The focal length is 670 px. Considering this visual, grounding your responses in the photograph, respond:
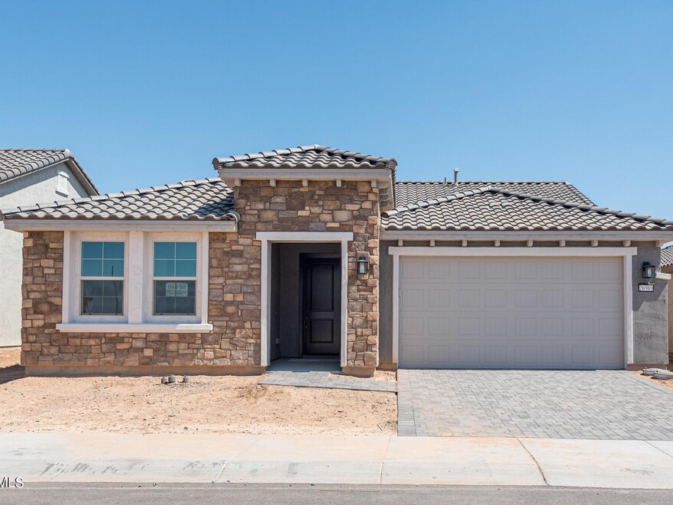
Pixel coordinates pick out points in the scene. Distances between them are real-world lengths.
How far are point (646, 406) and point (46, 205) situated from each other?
10.8m

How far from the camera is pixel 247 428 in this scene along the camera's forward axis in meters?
8.76

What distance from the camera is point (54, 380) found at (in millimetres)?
11894

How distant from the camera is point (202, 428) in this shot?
8743 mm

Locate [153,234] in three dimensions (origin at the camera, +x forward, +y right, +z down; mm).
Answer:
(12292, -3378, -339)

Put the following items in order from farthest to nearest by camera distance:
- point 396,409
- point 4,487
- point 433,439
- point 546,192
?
point 546,192 → point 396,409 → point 433,439 → point 4,487

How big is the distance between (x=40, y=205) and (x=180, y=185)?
9.26 ft

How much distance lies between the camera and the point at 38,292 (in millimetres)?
12195

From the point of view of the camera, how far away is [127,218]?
1195 cm

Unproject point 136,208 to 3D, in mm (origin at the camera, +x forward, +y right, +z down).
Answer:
(12413, -3741, -828)

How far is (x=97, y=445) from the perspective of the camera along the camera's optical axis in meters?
7.66

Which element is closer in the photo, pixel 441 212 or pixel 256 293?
pixel 256 293

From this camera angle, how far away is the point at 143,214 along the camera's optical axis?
1204 centimetres

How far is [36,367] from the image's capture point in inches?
482

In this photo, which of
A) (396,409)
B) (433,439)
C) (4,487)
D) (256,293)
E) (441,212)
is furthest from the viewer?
(441,212)

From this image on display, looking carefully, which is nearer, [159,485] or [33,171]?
[159,485]

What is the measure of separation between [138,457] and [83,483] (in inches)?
29.4

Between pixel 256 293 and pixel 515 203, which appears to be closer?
pixel 256 293

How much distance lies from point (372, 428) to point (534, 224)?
638 cm

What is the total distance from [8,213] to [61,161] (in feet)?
31.9

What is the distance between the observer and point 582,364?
13277 mm

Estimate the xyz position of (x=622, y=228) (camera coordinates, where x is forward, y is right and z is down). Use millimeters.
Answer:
(13010, 5575, -476)

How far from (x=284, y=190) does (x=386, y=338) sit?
11.6 ft
